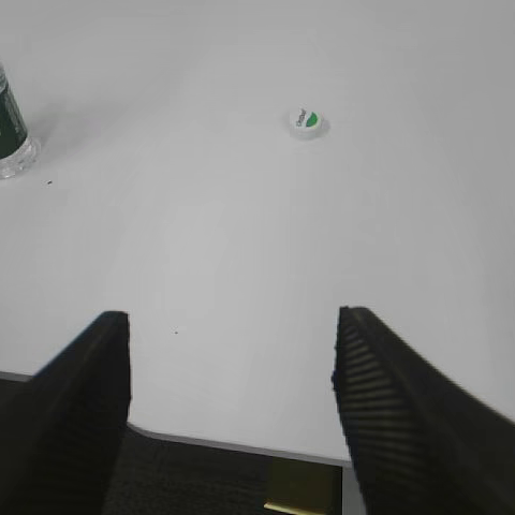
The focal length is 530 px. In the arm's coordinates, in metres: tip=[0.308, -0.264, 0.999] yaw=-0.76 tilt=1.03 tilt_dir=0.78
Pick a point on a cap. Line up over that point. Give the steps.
Cap: pixel (307, 123)
Going straight down, the gripper lands at: (208, 505)
Error right in the picture ≈ 0.086 m
Error up in the picture ≈ 0.318 m
Picture right, in the arm's axes = (cos(yaw), sin(yaw)) = (cos(-0.76), sin(-0.76)) = (0.725, -0.689)
Picture up, in the arm's axes = (-sin(yaw), cos(yaw)) = (0.689, 0.725)
Move = error right × picture right + error up × picture up = 0.086 × (0.725, -0.689) + 0.318 × (0.689, 0.725) = (0.281, 0.171) m
Target = tip + move = (0.308, -0.264) + (0.281, 0.171) = (0.589, -0.093) m
Distance to move = √(0.281² + 0.171²) = 0.329 m
Lined up already (within 0.02 m)? 0.329 ≥ 0.02, so no
